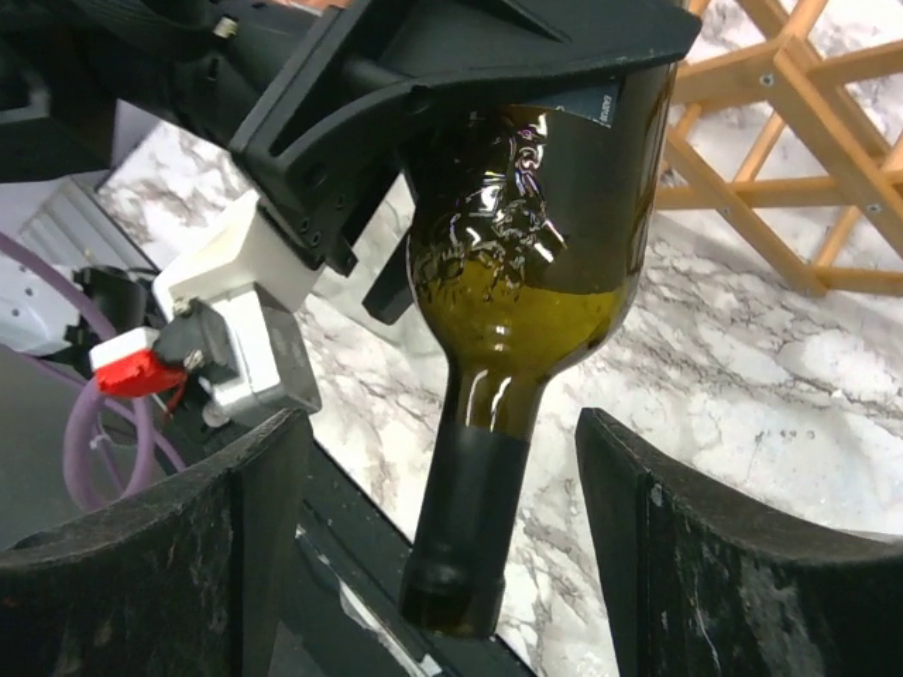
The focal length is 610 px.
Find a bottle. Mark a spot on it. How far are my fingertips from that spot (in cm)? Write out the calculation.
Where the fingertips would meet: at (445, 420), depth ≈ 14.9 cm
Bottle: at (532, 179), depth ≈ 17.0 cm
Forward = object depth − fingertip depth = 17.0 − 14.9 = 2.1 cm
Right of the fingertips ≈ 2.3 cm
Down from the fingertips ≈ -6.4 cm
Total distance = √(forward² + right² + down²) = √(2.1² + 2.3² + (-6.4)²) = 7.1 cm
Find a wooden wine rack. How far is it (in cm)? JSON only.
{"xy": [885, 177], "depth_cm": 32.4}
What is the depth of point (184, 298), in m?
0.190
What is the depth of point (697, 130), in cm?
53.9
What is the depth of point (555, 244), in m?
0.171
